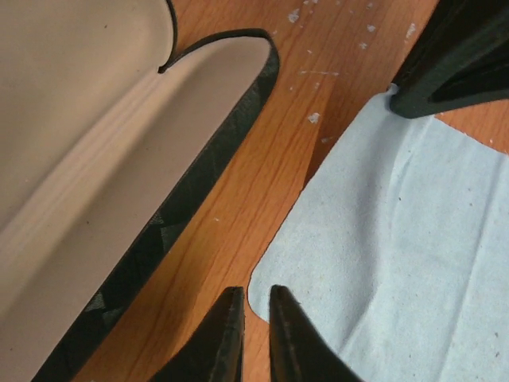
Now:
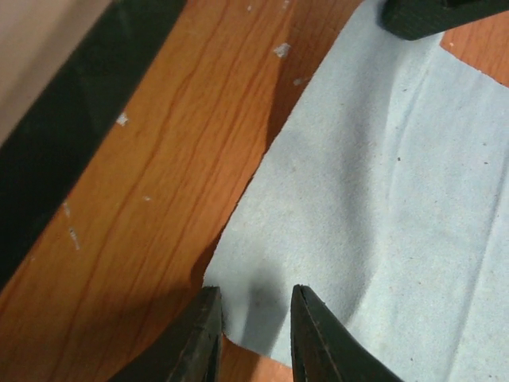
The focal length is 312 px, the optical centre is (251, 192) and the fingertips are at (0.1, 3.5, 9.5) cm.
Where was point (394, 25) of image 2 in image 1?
[397, 110]
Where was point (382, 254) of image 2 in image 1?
[386, 270]
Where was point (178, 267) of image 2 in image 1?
[236, 269]
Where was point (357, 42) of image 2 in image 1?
[370, 119]
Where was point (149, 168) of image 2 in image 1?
[219, 198]
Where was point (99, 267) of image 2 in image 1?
[182, 265]
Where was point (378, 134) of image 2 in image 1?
[382, 181]
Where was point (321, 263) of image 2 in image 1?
[340, 274]
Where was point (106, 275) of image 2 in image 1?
[186, 272]
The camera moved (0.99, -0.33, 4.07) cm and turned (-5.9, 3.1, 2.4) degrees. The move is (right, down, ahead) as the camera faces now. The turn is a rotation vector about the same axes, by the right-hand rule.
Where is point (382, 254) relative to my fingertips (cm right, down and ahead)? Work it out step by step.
Same point in image 1: (386, 270)
Lens distortion: small
Without the rotation = (386, 270) rotated by (5.9, -3.1, -2.4) degrees = (366, 230)
Shift in y = 230 - 254 = -24 px
Pixels from centre = 230 - 192 = 38 px
Depth = (focal length * move down - pixels from centre * move ahead) / shift = (312 * (-0.33) - 38 * 4.07) / (-24) = (-102.96 - 154.66) / (-24) = -257.62 / (-24) = 10.7 cm
Right of the camera = (x - centre x) * depth / focal length = (382 - 251) * 10.7 / 312 = 4.5 cm
Down from the camera = (y - centre y) * depth / focal length = (254 - 192) * 10.7 / 312 = 2.1 cm
From the fingertips = (right, down, depth) - fingertips = (4.5, 2.1, 10.7) - (0.1, 3.5, 9.5) = (4.4, -1.4, 1.2) cm
Between the fingers? no
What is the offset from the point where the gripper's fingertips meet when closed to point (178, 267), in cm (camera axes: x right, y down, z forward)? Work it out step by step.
Same point in image 1: (236, 269)
Lens distortion: small
Without the rotation = (236, 269) rotated by (5.9, -3.1, -2.4) degrees = (222, 237)
Shift in x = 222 - 178 = 44 px
Pixels from centre = 222 - 251 = -29 px
Depth = (focal length * move right - pixels from centre * move ahead) / shift = (312 * 0.99 - (-29) * 4.07) / 44 = (308.88 - (-118.03)) / 44 = 426.91 / 44 = 9.7 cm
Right of the camera = (x - centre x) * depth / focal length = (178 - 251) * 9.7 / 312 = -2.3 cm
Down from the camera = (y - centre y) * depth / focal length = (267 - 192) * 9.7 / 312 = 2.3 cm
From the fingertips = (right, down, depth) - fingertips = (-2.3, 2.3, 9.7) - (0.1, 3.5, 9.5) = (-2.4, -1.2, 0.2) cm
Between the fingers? maybe
